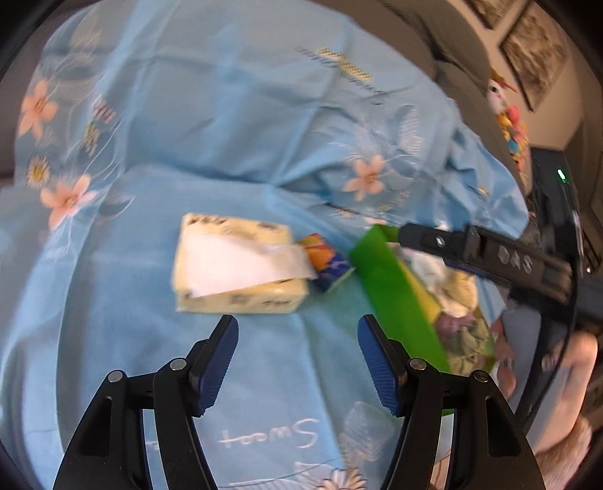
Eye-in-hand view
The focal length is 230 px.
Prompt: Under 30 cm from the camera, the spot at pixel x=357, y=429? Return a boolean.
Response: true

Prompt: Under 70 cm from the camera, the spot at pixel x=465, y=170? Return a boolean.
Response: true

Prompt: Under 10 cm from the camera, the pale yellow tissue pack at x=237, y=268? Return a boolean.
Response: false

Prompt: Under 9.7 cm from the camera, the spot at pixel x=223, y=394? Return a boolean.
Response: false

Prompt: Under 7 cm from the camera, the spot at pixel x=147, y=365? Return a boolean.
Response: false

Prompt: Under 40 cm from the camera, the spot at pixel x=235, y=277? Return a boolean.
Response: true

